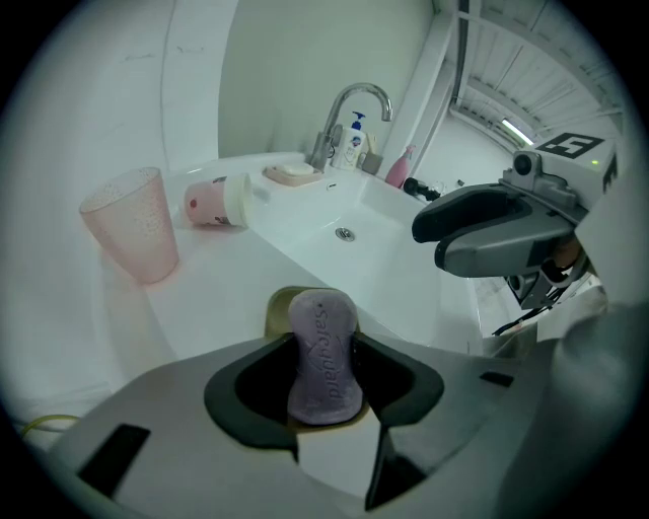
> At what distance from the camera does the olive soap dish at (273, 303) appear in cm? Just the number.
12.6
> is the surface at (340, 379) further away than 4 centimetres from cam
Yep
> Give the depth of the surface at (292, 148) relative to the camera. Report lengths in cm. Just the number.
51.0
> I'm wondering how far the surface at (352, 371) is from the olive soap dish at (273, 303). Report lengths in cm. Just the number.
8.2
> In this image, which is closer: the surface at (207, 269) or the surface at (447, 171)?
surface at (207, 269)
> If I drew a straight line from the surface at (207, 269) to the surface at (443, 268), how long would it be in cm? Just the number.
21.3
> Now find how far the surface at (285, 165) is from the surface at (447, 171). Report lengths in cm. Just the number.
468.5
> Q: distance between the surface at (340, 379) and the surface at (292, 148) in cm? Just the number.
67.6
